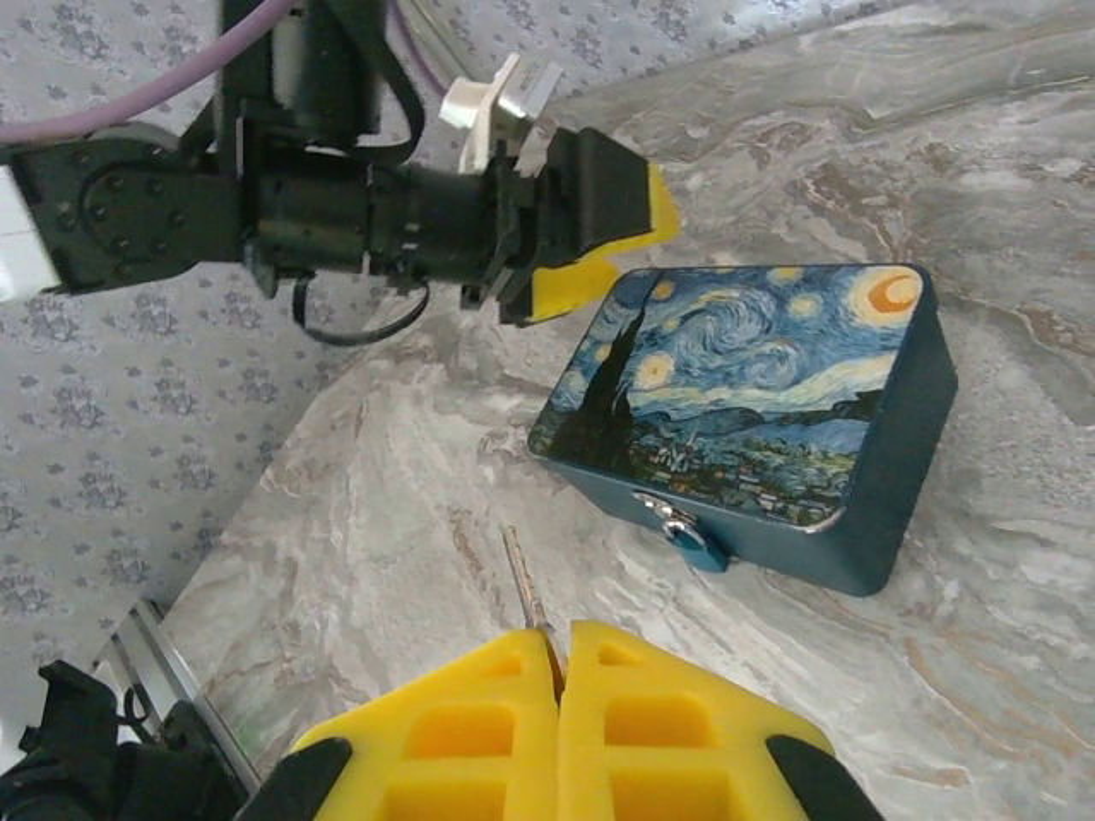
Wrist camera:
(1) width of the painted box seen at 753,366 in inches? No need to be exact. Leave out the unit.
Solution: 7
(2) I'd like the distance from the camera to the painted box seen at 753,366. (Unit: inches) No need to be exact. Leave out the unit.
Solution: 12
